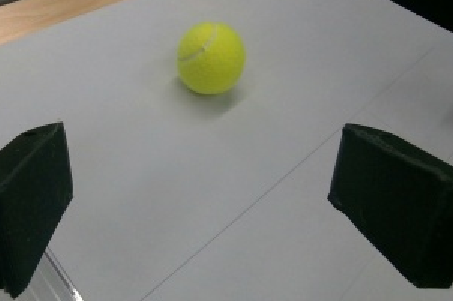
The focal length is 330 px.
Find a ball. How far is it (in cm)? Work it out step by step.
Pixel: (210, 57)
Edge pixels: (211, 23), (211, 95)
Span in pixels = 95 - 23 = 72 px
True span ≈ 6.4 cm
Depth = focal length × true span / span in pixels = 330 × 6.4 / 72 = 29.3 cm
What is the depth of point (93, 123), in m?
0.293
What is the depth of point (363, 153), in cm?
8.7
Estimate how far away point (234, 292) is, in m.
0.226
